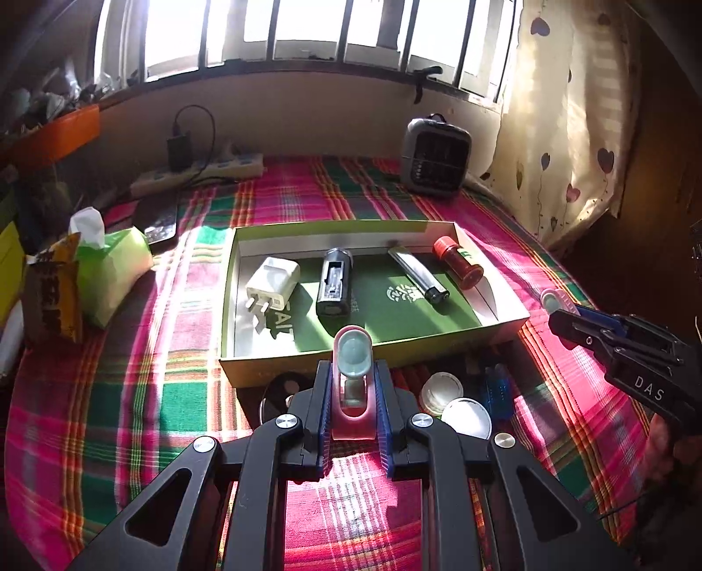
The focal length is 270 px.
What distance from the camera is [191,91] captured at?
1.105 ft

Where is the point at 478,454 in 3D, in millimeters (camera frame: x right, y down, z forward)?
(39, 47, 65)

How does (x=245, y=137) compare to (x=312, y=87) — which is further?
(x=245, y=137)

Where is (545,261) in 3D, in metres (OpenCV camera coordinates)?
(0.308, -0.060, 0.343)

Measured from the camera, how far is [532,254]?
0.352 m

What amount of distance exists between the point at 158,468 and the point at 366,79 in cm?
64.6

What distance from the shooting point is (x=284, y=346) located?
0.189m

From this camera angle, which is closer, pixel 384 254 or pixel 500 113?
pixel 384 254

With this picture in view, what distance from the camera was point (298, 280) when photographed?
0.760 ft

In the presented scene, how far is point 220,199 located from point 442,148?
35.6 cm

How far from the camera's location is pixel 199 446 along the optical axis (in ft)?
0.203

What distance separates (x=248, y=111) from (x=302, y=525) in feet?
1.966

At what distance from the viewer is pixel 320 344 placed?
19.5 centimetres

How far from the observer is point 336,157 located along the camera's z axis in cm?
52.2

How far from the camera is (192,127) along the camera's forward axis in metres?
0.386

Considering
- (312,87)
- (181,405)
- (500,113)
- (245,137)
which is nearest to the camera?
(181,405)

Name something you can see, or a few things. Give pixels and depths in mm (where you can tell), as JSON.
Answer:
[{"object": "red bottle", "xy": [459, 262], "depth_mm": 247}, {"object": "white charger", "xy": [273, 287], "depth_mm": 201}, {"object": "white-capped green jar", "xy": [467, 420], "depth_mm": 133}, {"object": "black disc", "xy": [283, 388], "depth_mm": 147}, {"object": "green tissue pack", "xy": [112, 264]}, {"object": "lighter", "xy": [419, 277], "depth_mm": 247}]

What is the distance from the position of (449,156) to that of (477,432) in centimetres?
41.3
